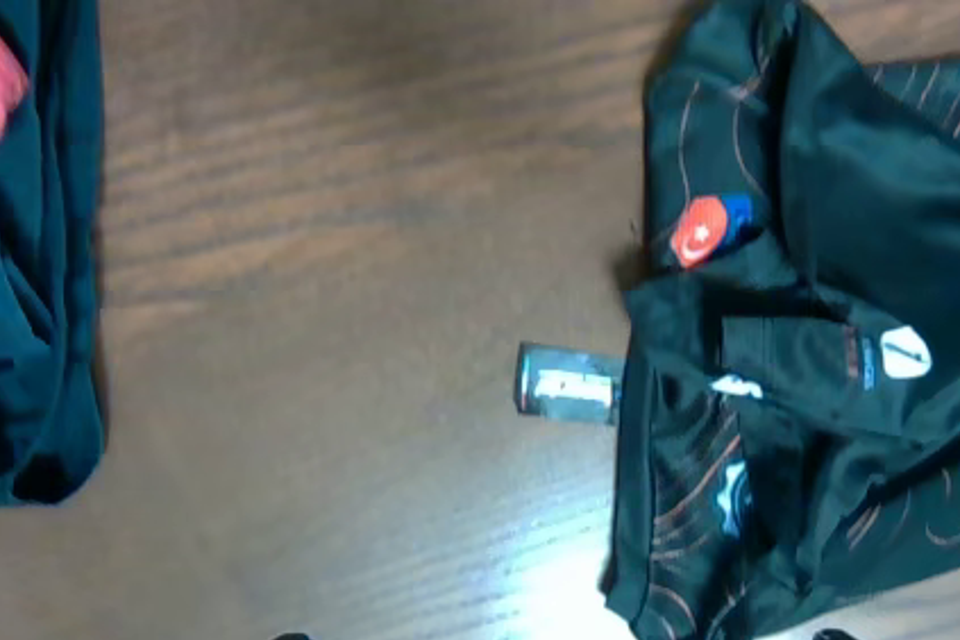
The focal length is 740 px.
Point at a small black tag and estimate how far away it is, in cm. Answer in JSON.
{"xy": [566, 384], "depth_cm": 32.4}
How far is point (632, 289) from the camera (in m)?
0.31
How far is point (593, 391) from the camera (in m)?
0.33
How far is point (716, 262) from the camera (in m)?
0.31
